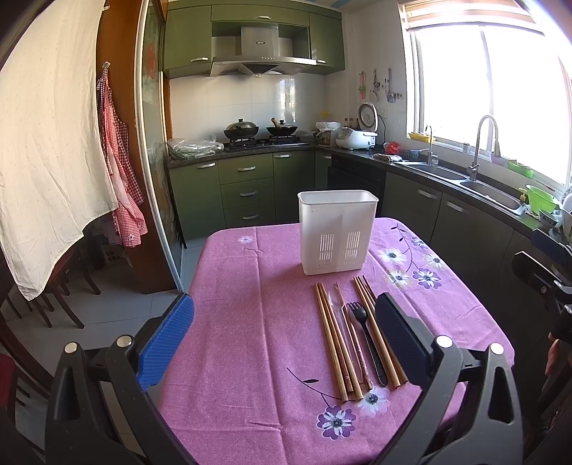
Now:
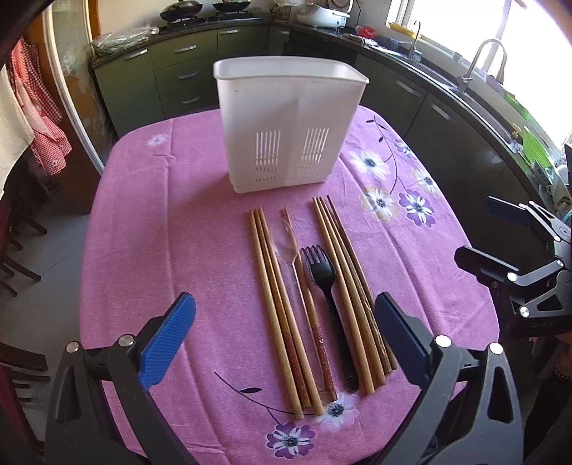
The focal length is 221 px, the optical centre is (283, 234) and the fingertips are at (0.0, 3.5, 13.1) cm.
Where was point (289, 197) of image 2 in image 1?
[338, 278]
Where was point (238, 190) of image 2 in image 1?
[307, 272]
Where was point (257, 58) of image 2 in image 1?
[320, 192]
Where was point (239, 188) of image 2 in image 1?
[308, 271]
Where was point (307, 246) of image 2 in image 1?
[350, 302]
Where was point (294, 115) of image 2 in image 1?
[340, 225]
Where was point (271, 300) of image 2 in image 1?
[328, 328]
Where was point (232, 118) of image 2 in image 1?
[309, 227]
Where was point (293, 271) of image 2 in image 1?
[342, 314]
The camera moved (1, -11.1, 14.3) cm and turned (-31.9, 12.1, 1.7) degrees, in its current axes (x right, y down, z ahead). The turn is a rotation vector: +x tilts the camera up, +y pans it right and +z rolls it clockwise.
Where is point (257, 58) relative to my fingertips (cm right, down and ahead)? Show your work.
Match in image 1: (320, 192)
Lens distortion: too large to triangulate
Depth by eye ≈ 16.8 cm
Right of the camera ≈ -2.6 cm
Down from the camera ≈ -17.6 cm
Offset = (right, down, depth) - fingertips = (-2.6, -17.6, 16.8) - (0.0, 3.5, 13.1) = (-2.6, -21.1, 3.7) cm
Between the fingers? no
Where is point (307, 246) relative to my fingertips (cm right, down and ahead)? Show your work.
Match in image 1: (350, 302)
Lens distortion: too large to triangulate
Depth by eye ≈ 24.7 cm
Right of the camera = (x - centre x) · depth / focal length = (307 - 283) · 24.7 / 221 = 2.7 cm
Down from the camera = (y - centre y) · depth / focal length = (246 - 234) · 24.7 / 221 = 1.3 cm
Offset = (right, down, depth) - fingertips = (2.7, 1.3, 24.7) - (0.0, 3.5, 13.1) = (2.7, -2.2, 11.6) cm
Between the fingers? no
